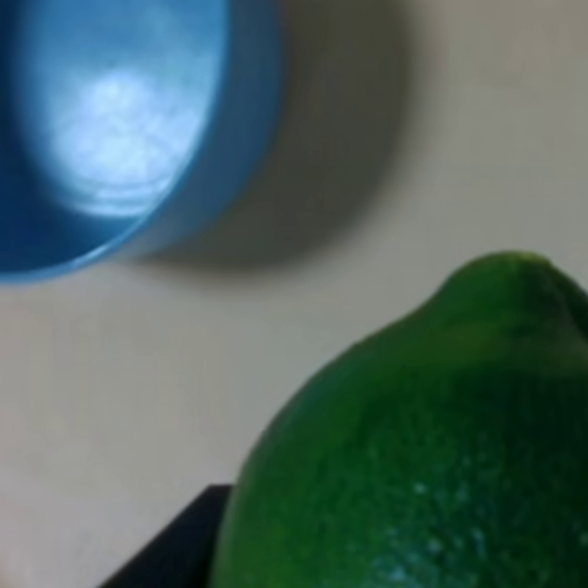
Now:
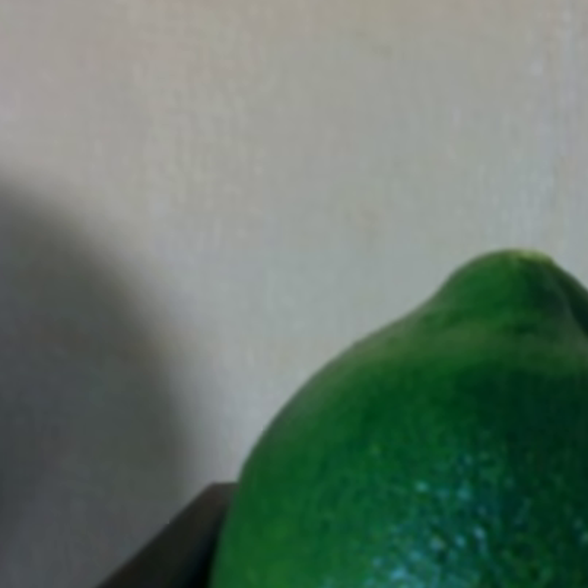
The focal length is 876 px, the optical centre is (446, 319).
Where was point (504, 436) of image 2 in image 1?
moved
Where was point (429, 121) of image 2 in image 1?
out of view
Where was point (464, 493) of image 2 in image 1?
moved
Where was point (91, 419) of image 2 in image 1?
[335, 26]
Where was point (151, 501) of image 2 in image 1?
[375, 76]
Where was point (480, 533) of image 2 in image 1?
moved
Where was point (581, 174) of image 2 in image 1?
out of view
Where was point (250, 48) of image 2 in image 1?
out of view
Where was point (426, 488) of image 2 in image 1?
moved
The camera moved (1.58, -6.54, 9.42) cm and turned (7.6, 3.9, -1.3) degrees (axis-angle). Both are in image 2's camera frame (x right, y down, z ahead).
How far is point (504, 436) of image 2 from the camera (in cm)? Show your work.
In image 1: it moved, so can't triangulate
Depth ≈ 7.3 cm
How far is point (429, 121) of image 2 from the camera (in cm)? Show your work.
In image 1: out of view, so can't triangulate
Depth ≈ 14.6 cm
